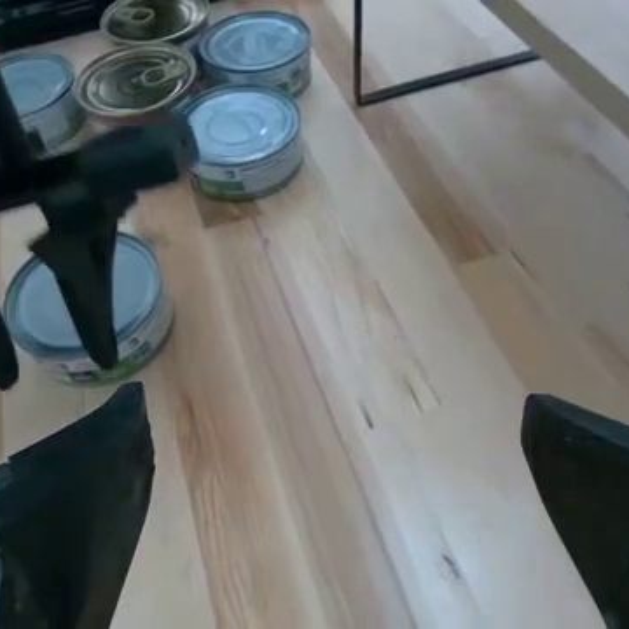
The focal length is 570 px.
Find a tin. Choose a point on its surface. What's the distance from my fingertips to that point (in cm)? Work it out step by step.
Where the fingertips would meet: at (348, 416), depth ≈ 10.9 cm
Tin: at (255, 46), depth ≈ 42.8 cm
Ahead = object depth - fingertip depth = 42.8 - 10.9 = 31.9 cm
Right of the fingertips ≈ -3.9 cm
Down from the fingertips ≈ -22.7 cm
Straight-line distance = √(ahead² + right² + down²) = √(31.9² + (-3.9)² + (-22.7)²) = 39.3 cm
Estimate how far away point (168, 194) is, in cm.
39.0
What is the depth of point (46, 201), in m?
0.210
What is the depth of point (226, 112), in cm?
38.3
